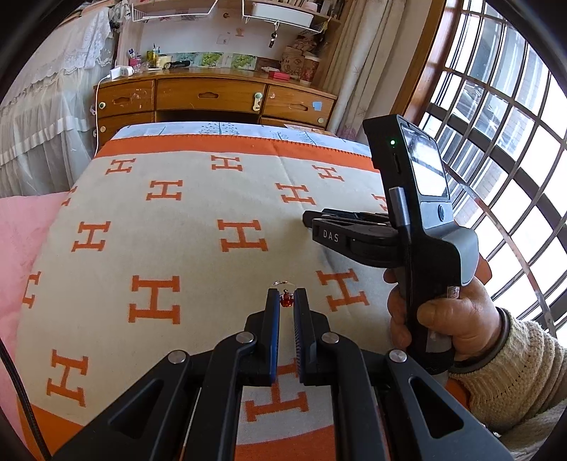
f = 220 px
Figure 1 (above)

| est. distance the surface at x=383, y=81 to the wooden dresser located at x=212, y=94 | 0.777 m |
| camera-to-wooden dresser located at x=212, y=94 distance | 0.752 m |
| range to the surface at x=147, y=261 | 0.173 m |
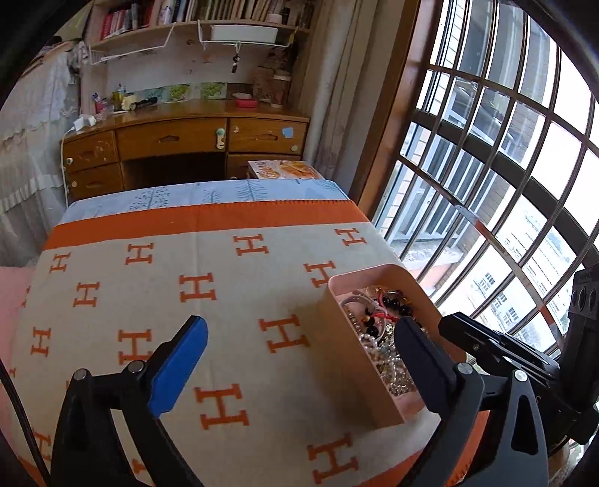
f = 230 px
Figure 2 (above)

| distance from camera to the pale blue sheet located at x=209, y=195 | 0.421 m |
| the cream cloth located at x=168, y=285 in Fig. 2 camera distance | 0.259 m |
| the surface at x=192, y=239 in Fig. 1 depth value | 0.202 m |
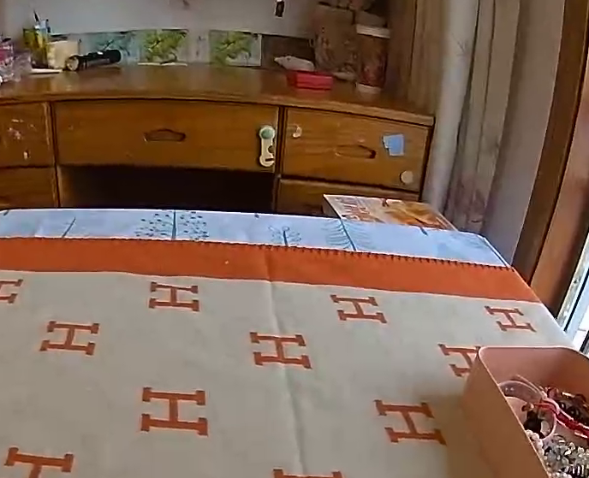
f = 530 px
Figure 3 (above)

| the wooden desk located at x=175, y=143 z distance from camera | 1.117 m |
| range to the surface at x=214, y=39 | 1.530 m |
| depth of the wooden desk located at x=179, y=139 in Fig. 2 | 0.758 m |
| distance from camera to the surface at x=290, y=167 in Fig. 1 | 0.343 m |
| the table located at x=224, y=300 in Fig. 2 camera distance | 0.263 m |
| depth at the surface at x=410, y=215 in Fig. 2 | 0.816 m |
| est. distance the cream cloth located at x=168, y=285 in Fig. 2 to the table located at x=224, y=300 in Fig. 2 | 0.079 m |
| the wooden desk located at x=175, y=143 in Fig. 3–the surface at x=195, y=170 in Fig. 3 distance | 0.094 m |
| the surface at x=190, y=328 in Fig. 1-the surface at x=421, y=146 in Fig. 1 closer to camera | the surface at x=421, y=146 in Fig. 1 |
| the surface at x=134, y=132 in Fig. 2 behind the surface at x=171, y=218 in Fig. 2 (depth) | 0.312 m |
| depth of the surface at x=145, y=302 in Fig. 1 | 0.148 m |
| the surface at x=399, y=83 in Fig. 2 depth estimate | 0.561 m |
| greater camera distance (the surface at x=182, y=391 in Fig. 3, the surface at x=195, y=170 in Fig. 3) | the surface at x=195, y=170 in Fig. 3 |
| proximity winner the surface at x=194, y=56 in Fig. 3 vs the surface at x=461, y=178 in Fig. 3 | the surface at x=461, y=178 in Fig. 3 |
